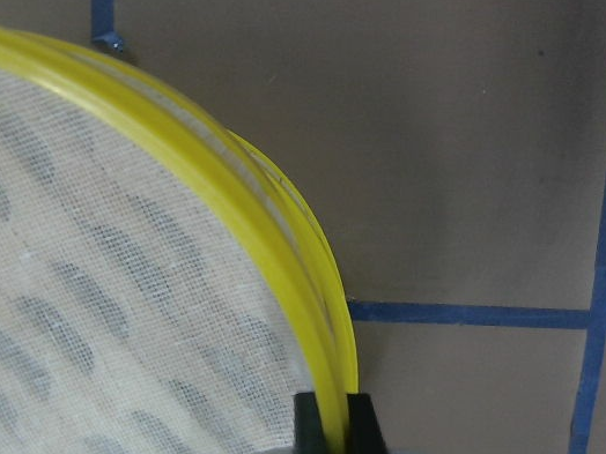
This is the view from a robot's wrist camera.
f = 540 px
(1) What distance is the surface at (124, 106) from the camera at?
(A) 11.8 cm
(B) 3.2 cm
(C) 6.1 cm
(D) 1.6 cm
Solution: A
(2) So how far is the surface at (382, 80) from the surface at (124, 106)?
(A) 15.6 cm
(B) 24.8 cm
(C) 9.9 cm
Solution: A
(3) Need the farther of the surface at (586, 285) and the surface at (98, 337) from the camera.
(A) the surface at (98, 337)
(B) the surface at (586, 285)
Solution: B
